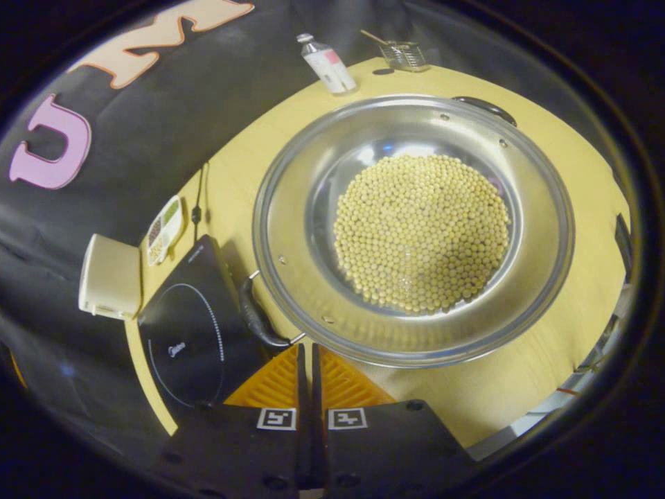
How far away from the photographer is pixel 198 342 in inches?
8.09

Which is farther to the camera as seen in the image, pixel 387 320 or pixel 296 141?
pixel 296 141

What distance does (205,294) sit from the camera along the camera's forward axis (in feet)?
0.744

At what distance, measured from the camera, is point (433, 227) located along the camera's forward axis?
0.197 meters

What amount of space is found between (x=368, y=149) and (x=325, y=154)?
0.050 meters

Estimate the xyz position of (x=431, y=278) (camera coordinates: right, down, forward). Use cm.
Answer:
(8.9, 2.9, 18.3)

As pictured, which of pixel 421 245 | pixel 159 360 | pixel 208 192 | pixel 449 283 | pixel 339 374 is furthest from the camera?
pixel 208 192

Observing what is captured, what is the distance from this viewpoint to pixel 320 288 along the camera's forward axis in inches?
7.84

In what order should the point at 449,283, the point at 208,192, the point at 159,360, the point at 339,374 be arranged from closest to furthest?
the point at 339,374 → the point at 449,283 → the point at 159,360 → the point at 208,192

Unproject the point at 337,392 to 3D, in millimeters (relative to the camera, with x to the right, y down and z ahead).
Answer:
(5, 77, 85)

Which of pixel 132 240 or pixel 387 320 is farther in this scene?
pixel 132 240

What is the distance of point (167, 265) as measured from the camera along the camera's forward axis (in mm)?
373

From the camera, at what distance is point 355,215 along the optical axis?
0.230 meters

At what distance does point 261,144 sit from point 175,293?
1.157 ft

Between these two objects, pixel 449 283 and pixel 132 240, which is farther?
pixel 132 240

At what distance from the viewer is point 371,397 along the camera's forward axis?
80 mm

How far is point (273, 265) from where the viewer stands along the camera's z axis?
192 mm

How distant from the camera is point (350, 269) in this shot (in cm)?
21.5

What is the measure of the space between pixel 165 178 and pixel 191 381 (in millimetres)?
520

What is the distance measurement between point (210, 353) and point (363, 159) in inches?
11.94

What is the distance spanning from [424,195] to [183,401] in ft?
1.353

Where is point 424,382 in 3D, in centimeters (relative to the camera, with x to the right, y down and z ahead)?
(9.2, 13.9, 16.0)
